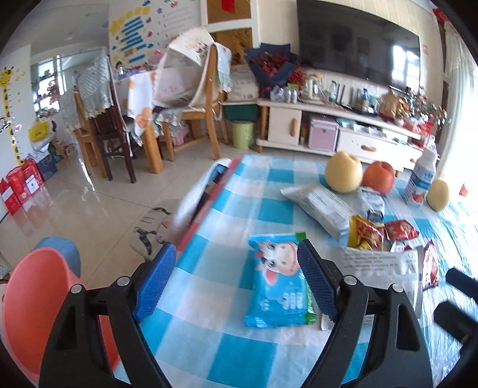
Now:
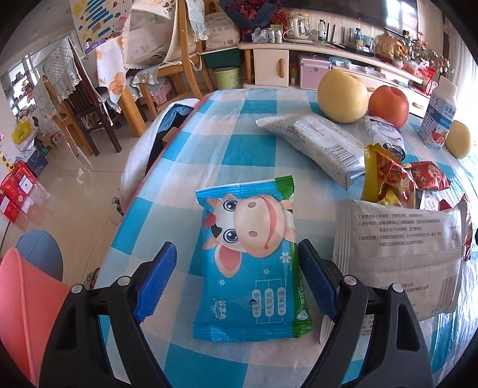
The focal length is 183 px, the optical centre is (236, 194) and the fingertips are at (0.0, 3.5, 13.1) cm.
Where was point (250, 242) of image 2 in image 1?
[282, 267]
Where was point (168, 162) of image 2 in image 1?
[217, 212]
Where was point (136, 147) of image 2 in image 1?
[187, 194]
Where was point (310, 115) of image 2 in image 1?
[319, 188]
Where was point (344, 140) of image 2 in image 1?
[340, 208]
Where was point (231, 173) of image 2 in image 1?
[263, 226]
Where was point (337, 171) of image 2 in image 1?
[333, 230]
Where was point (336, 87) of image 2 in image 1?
[339, 166]
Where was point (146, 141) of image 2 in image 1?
[196, 191]
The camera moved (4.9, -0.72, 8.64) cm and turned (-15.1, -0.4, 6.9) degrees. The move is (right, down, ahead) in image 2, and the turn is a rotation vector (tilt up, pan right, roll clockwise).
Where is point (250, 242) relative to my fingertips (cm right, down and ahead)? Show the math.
Same point in image 1: (282, 267)
Lens distortion: too large to triangulate
Depth by eye ≈ 10.9 cm
Right of the camera = (x − centre x) × depth / focal length = (250 − 236) × 10.9 / 183 = 0.8 cm
Down from the camera = (y − centre y) × depth / focal length = (242 − 194) × 10.9 / 183 = 2.9 cm
Offset = (right, down, depth) − fingertips = (0.8, 2.9, 10.9) − (0.0, 3.5, 13.1) = (0.8, -0.6, -2.2) cm
Between the fingers? maybe
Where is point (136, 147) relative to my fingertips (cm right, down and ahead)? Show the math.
Same point in image 1: (187, 194)
Lens distortion: too large to triangulate
Depth by eye ≈ 21.5 cm
Right of the camera ≈ -13.5 cm
Down from the camera ≈ -6.3 cm
Offset = (right, down, depth) − fingertips = (-13.5, -6.3, 21.5) − (0.0, 3.5, 13.1) = (-13.5, -9.8, 8.4) cm
Between the fingers? no
